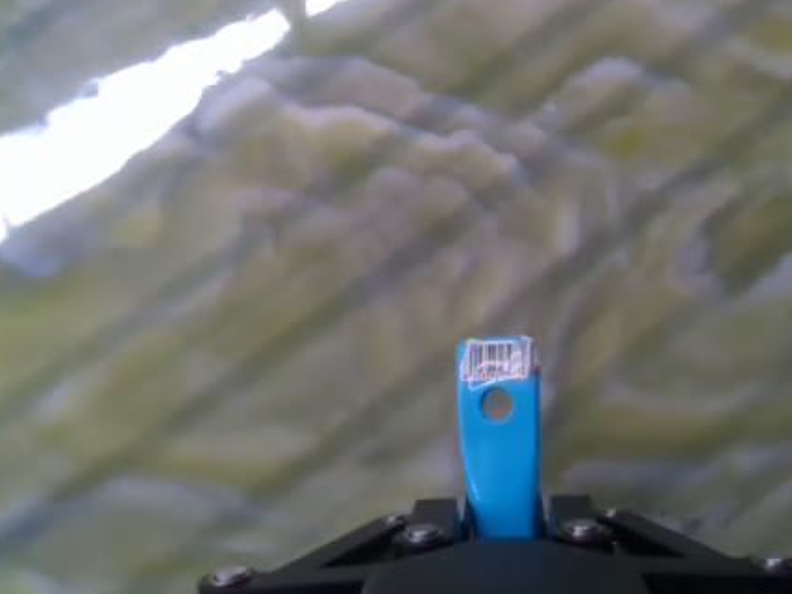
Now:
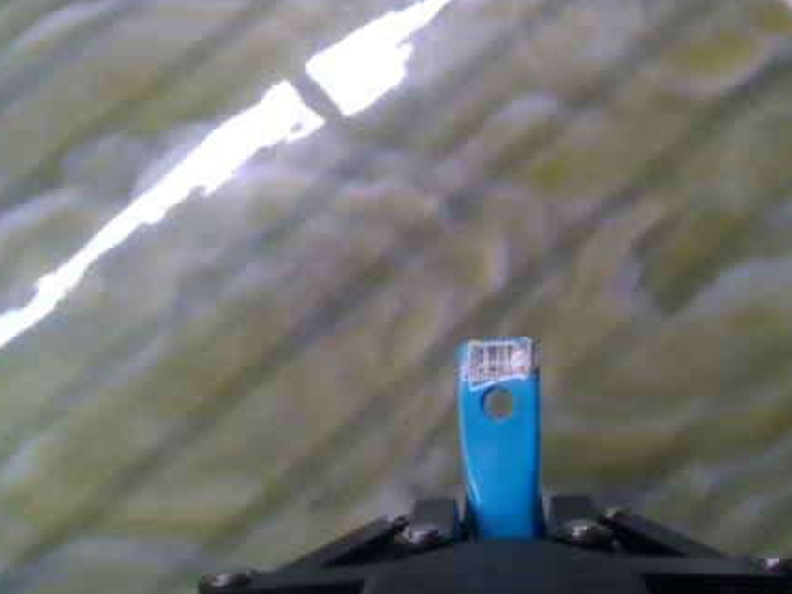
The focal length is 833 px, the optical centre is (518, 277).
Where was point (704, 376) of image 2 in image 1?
[760, 358]
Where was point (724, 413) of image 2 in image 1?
[777, 395]
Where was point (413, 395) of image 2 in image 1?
hidden
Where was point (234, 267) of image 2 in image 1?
[295, 210]
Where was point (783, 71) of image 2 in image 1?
out of view
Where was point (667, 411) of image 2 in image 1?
[723, 390]
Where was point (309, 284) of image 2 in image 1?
[374, 234]
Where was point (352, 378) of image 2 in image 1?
[416, 334]
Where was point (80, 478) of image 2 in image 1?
[130, 415]
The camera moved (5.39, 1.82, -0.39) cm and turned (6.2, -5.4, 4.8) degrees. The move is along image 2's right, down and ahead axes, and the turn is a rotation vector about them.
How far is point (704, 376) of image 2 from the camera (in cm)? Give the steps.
In image 1: (760, 358)
Lens distortion: small
With the camera's turn undone = (760, 358) rotated by (-6.2, 5.4, -4.8) degrees = (863, 429)
Parallax in x = 863 - 704 = 159 px
Pixels from centre = 863 - 518 = 345 px
Depth = (focal length · move right - pixels from centre · move ahead) / parallax = (833 · 5.39 - 345 · (-0.39)) / 159 = (4489.87 - (-134.55)) / 159 = 4624.42 / 159 = 29.1 cm
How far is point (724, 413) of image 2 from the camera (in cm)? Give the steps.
In image 1: (777, 395)
Lens distortion: small
With the camera's turn undone = (777, 395) rotated by (-6.2, 5.4, -4.8) degrees = (886, 468)
Parallax in x = 886 - 724 = 162 px
Pixels from centre = 886 - 518 = 368 px
Depth = (focal length · move right - pixels from centre · move ahead) / parallax = (833 · 5.39 - 368 · (-0.39)) / 162 = (4489.87 - (-143.52)) / 162 = 4633.39 / 162 = 28.6 cm
